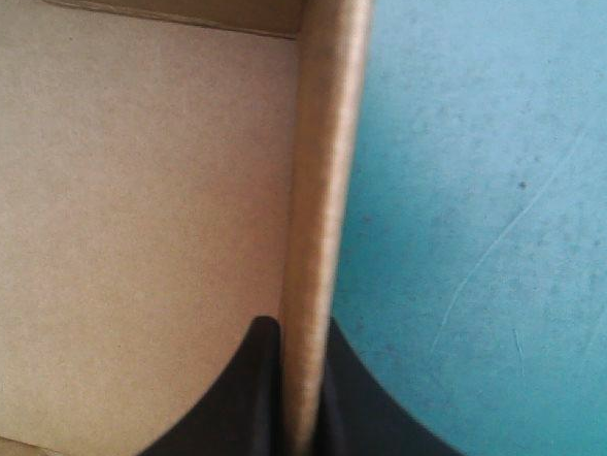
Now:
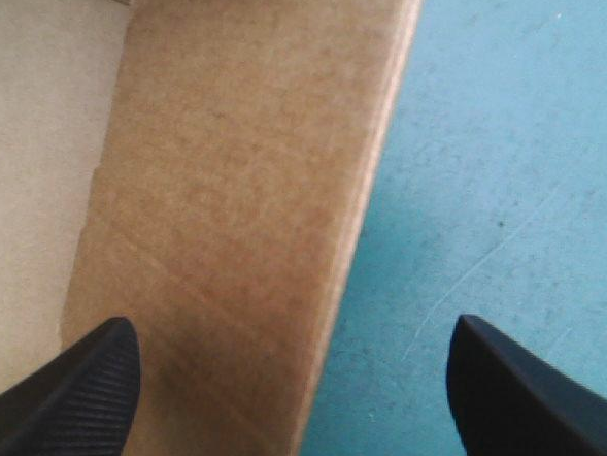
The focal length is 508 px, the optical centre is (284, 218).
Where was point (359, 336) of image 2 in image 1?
[379, 333]
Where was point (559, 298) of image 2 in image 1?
[603, 259]
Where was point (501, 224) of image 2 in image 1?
[522, 185]
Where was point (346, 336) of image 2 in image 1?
[365, 335]
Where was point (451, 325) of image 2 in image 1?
[481, 307]
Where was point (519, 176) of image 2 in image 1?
[537, 126]
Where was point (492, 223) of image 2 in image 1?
[511, 186]
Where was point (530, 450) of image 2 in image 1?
on the gripper
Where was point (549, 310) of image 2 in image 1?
[593, 273]
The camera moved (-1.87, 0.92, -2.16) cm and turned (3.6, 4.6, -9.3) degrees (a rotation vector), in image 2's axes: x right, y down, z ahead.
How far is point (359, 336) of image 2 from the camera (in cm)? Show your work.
In image 1: (379, 333)
Lens distortion: small
With the camera's turn undone = (379, 333) rotated by (-3.6, -4.6, 9.3) degrees = (316, 376)
Disparity in x = 316 - 359 = -43 px
Pixels from centre = 316 - 284 = 32 px
Depth = (focal length * move right - pixels from centre * move ahead) / disparity = (508 * (-1.87) - 32 * (-2.16)) / (-43) = (-949.96 - (-69.12)) / (-43) = -880.84 / (-43) = 20.5 cm
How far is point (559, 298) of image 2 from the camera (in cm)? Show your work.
In image 1: (603, 259)
Lens distortion: small
With the camera's turn undone = (603, 259) rotated by (-3.6, -4.6, 9.3) degrees = (539, 335)
Disparity in y = 335 - 298 = 37 px
Pixels from centre = 335 - 218 = 117 px
Depth = (focal length * move down - pixels from centre * move ahead) / disparity = (508 * 0.92 - 117 * (-2.16)) / 37 = (467.36 - (-252.72)) / 37 = 720.08 / 37 = 19.5 cm
